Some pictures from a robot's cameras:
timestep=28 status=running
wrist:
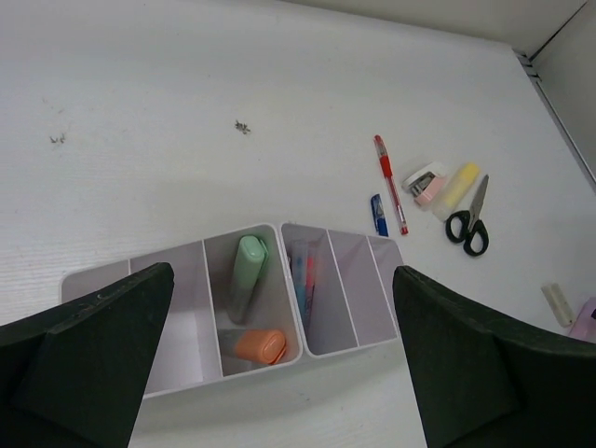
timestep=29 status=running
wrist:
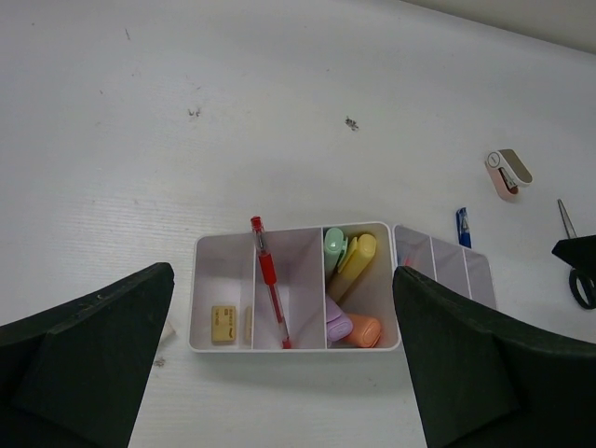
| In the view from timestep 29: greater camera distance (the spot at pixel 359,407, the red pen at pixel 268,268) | spot at pixel 359,407 |
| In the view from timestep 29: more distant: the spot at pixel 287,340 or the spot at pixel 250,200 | spot at pixel 250,200 |
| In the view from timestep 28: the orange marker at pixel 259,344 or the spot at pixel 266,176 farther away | spot at pixel 266,176 |
